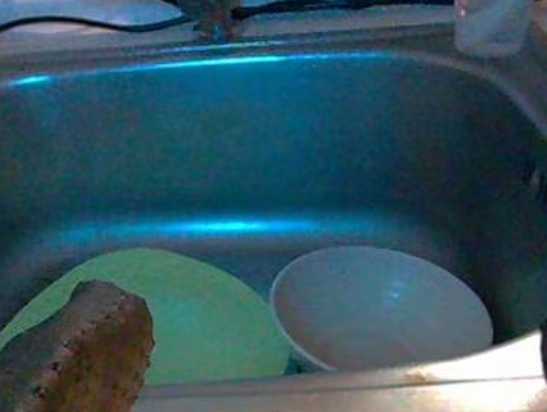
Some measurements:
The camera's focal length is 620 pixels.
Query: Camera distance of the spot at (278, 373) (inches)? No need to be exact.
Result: Close to 17 in.
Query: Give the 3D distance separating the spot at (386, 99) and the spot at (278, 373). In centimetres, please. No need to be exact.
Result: The distance is about 24 cm.
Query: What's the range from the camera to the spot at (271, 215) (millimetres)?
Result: Looks like 573 mm.
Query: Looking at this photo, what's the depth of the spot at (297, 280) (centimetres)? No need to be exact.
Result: It's about 47 cm away.
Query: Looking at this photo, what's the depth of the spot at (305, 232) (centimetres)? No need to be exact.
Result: Somewhere near 56 cm.
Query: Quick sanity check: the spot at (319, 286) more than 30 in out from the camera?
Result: no
